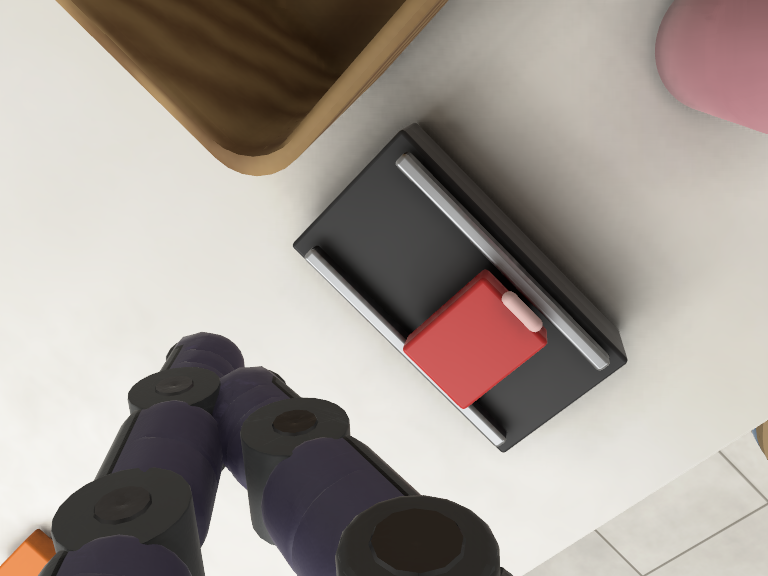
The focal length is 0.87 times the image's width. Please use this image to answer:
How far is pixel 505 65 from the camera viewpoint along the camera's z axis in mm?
295

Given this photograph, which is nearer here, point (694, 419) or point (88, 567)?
point (88, 567)

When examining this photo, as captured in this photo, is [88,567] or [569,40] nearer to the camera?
[88,567]

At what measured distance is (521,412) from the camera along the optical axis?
30.8 centimetres

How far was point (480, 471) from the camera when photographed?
1.192 ft

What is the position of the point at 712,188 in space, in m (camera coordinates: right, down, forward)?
(0.143, -0.043, 0.294)

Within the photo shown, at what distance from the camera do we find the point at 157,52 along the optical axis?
0.203m

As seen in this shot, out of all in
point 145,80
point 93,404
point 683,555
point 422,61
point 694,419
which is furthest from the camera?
point 683,555

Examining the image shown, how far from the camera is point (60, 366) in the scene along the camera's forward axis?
39.9 cm

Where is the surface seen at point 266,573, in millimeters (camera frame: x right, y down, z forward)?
(-73, 178, 418)

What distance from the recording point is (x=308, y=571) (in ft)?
0.283

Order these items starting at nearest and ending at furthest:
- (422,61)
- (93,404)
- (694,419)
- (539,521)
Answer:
(422,61) → (694,419) → (539,521) → (93,404)

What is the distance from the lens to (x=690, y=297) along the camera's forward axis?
311 mm

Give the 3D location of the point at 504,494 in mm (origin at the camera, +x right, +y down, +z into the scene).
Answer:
(65, 112, 365)

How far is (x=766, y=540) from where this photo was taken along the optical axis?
1330 millimetres

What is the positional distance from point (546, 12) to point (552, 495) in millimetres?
240

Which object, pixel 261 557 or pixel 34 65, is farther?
pixel 261 557

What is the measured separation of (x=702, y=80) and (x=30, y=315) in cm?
36.4

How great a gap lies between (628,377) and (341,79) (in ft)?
0.723

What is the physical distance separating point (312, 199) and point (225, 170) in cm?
4.7

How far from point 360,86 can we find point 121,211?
0.219 m

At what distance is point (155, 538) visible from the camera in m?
0.083

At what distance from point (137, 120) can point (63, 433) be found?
204 mm
